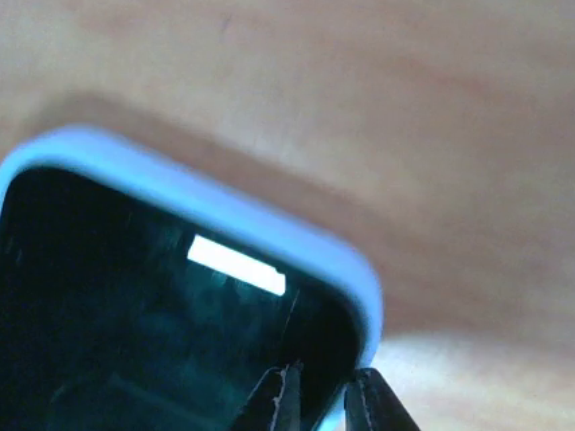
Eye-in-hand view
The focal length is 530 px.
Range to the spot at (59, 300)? 10.7 centimetres
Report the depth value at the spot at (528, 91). 8.5 centimetres
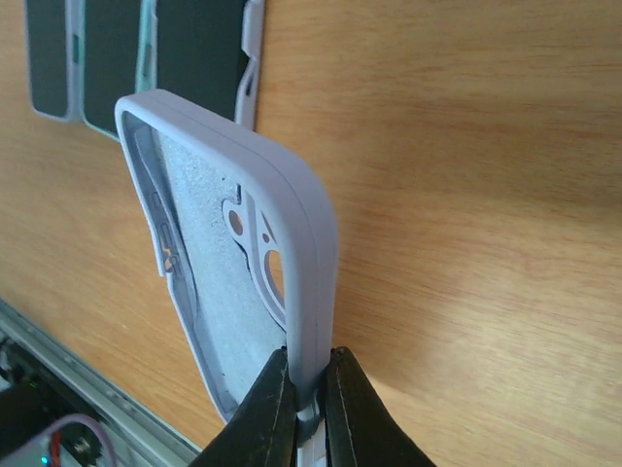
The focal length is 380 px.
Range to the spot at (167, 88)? 22.1 centimetres
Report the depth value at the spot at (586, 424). 13.9 centimetres
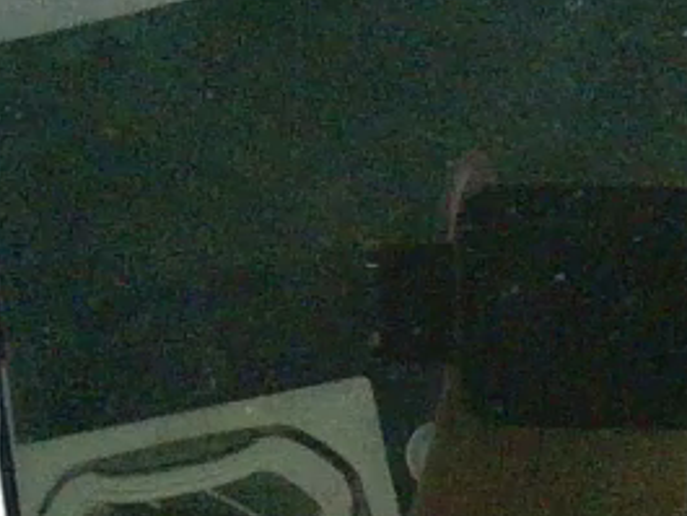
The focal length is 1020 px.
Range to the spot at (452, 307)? 8.9 centimetres
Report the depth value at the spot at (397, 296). 8.9 centimetres
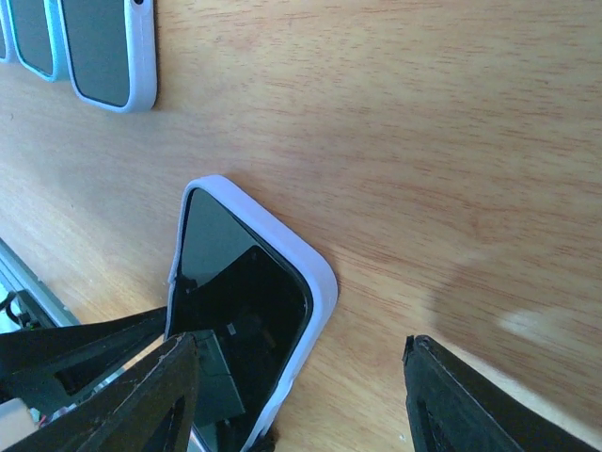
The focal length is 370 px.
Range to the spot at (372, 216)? 10.9 centimetres
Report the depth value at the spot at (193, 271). 16.4 centimetres
